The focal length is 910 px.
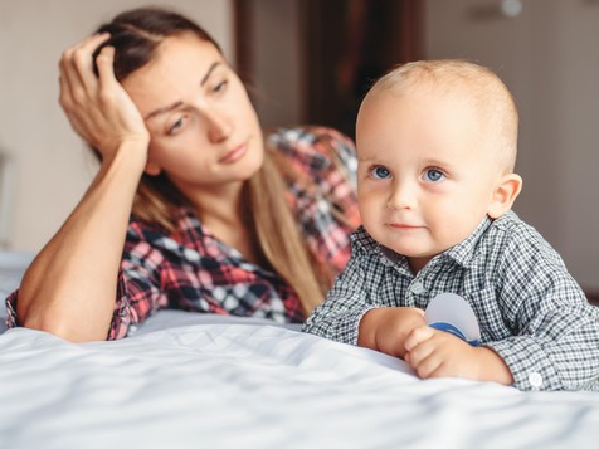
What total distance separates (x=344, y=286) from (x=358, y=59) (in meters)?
4.06

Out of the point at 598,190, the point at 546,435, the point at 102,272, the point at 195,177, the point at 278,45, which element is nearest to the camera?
the point at 546,435

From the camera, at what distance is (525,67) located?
3.90 meters

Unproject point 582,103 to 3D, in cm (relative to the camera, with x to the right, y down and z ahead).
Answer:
(117, -50, 370)

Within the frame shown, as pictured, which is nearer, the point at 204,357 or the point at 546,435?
the point at 546,435

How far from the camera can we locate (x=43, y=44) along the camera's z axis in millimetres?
3656

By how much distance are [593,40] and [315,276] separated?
270cm

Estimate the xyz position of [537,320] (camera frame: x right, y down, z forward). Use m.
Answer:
(0.20, 0.08, 0.75)

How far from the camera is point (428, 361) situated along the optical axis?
2.31 ft

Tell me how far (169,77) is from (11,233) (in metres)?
2.59

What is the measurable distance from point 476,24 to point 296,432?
12.4 ft

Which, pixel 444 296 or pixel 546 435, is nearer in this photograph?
pixel 546 435

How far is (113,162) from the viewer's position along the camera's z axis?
116cm

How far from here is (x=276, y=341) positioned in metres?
0.82

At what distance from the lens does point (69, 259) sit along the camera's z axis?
3.51 ft

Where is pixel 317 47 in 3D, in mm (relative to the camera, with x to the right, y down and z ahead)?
(114, -1083, 5575)

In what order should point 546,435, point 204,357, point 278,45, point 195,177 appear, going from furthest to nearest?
point 278,45 → point 195,177 → point 204,357 → point 546,435

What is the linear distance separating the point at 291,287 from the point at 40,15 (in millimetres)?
2711

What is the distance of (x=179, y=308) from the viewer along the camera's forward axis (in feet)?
4.32

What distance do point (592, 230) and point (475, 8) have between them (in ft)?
3.79

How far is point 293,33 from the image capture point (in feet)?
18.8

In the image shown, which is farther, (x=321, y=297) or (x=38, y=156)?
(x=38, y=156)

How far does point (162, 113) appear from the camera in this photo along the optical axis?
4.05ft
